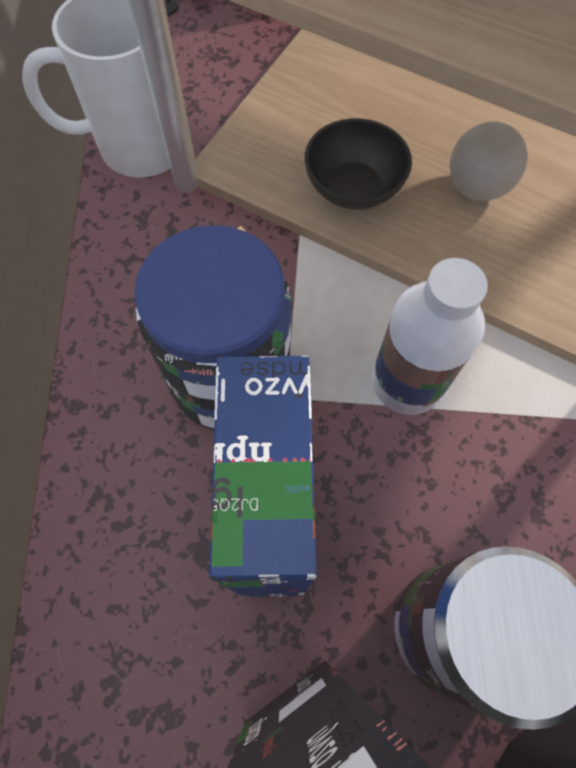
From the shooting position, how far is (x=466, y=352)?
1.049 feet

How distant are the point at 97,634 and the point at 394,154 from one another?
15.97 inches

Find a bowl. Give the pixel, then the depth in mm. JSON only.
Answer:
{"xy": [358, 163], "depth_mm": 471}

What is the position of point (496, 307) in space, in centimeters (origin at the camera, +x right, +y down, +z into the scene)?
(15.4, -5.6, 42.4)

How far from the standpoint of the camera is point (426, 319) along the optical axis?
0.31m

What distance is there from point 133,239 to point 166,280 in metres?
0.18

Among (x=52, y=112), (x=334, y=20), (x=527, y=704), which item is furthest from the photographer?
(x=52, y=112)

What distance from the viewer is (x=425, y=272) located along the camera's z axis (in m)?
0.44

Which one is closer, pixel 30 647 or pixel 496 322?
pixel 30 647

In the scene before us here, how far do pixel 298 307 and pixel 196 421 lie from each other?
11.9 cm

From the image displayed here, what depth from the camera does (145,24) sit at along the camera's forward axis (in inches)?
13.54

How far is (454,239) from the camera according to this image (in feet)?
1.47

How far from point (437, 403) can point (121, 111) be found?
1.031 feet

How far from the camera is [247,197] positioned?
1.516ft

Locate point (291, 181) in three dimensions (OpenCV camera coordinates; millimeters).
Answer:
(3, -166, 469)

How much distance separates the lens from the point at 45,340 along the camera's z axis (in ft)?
2.40

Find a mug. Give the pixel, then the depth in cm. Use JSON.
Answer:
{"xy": [103, 85], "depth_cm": 40.1}

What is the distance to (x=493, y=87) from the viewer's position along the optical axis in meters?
0.28

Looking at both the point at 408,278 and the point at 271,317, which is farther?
the point at 408,278
